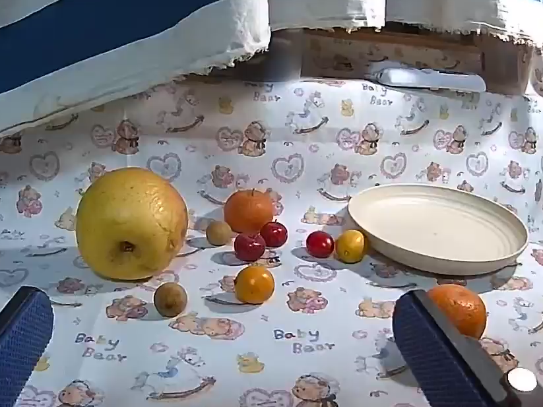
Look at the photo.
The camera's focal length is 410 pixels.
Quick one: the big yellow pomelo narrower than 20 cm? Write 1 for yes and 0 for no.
1
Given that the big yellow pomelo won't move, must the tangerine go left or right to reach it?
left
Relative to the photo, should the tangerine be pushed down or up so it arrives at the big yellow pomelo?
up
